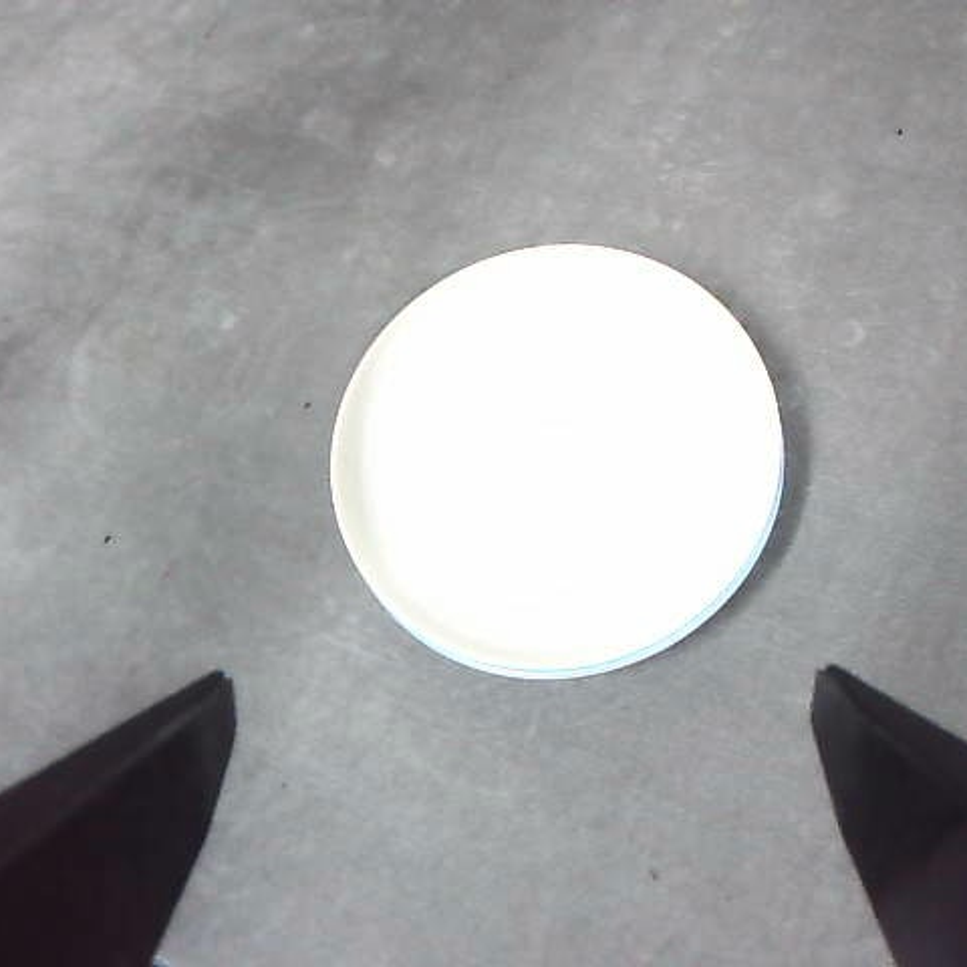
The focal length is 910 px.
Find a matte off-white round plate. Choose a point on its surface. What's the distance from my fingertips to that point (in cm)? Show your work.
Where the fingertips would meet: pixel (531, 698), depth ≈ 12.3 cm
Matte off-white round plate: pixel (555, 464), depth ≈ 43.3 cm
Ahead = object depth − fingertip depth = 43.3 − 12.3 = 31.0 cm
Right of the fingertips ≈ 1.4 cm
Down from the fingertips ≈ -3.8 cm
Total distance = √(ahead² + right² + down²) = √(31.0² + 1.4² + (-3.8)²) = 31.3 cm
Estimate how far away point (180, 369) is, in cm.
50.4
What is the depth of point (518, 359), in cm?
45.5
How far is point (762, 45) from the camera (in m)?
0.524
